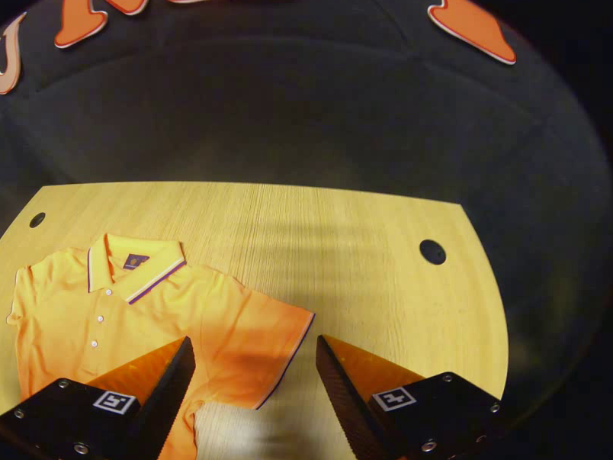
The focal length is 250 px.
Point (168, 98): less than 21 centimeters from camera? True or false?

false

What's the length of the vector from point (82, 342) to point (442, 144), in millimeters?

That's roughly 607 millimeters.

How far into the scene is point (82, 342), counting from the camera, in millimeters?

I'd estimate 175 millimeters.

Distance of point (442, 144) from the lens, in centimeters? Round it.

It's 33 centimeters away.

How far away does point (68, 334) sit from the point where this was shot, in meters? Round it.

Its depth is about 0.17 meters.

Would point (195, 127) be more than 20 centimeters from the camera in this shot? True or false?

true

